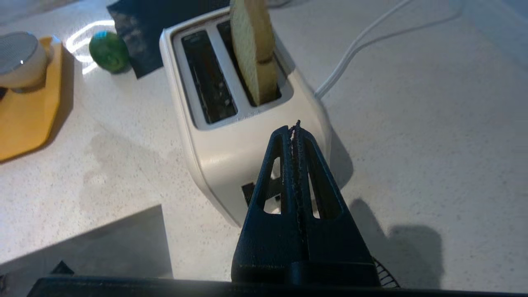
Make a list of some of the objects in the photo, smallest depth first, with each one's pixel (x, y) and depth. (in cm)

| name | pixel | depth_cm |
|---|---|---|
| bread slice | [253, 40] | 20.5 |
| white toaster | [225, 137] | 22.5 |
| white power cord | [323, 89] | 44.6 |
| green lime | [107, 49] | 48.6 |
| yellow tray | [27, 119] | 49.6 |
| white bowl | [23, 60] | 50.1 |
| black cloth | [140, 24] | 59.2 |

